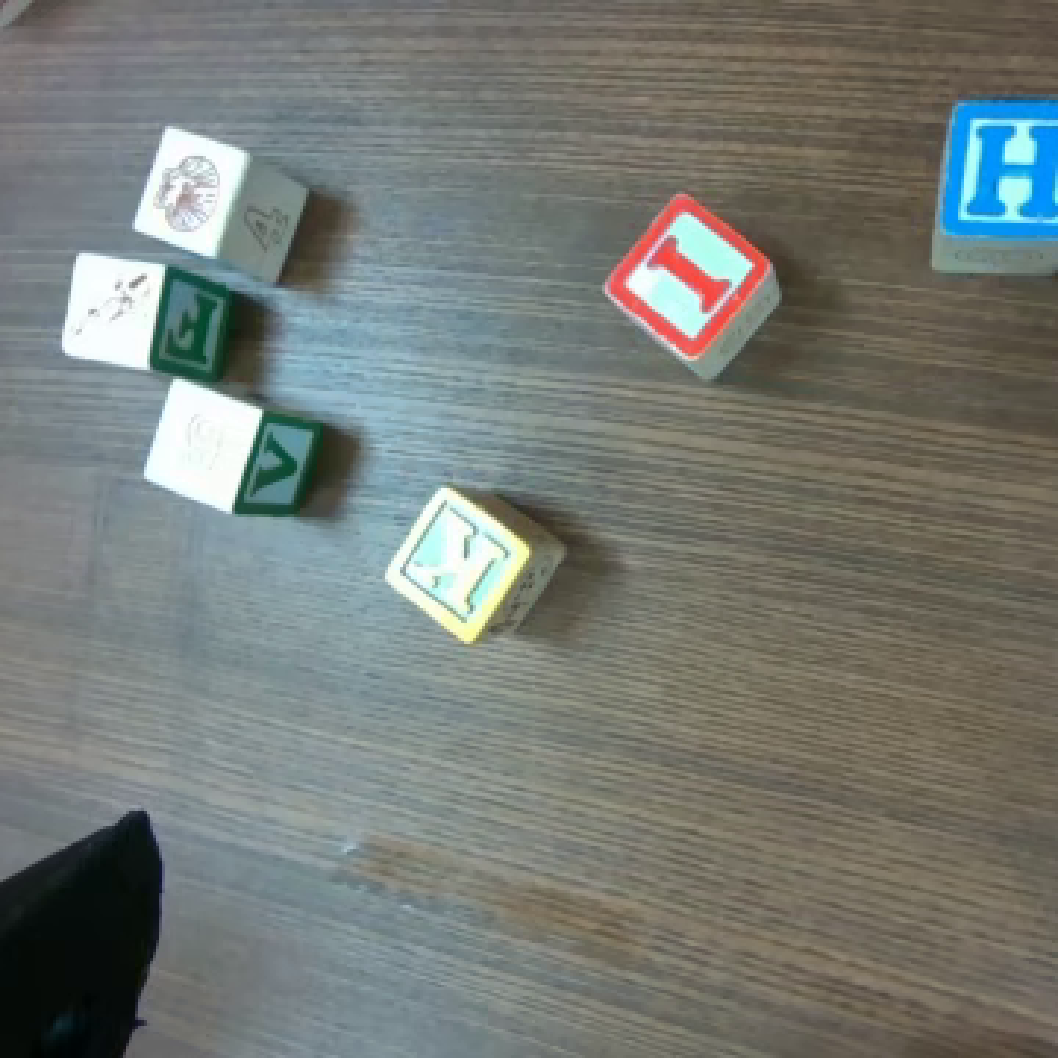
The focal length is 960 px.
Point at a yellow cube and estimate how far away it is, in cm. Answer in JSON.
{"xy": [474, 559], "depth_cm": 23.7}
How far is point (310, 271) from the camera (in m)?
0.284
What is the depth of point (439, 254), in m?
0.274
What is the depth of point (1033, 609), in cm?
23.4
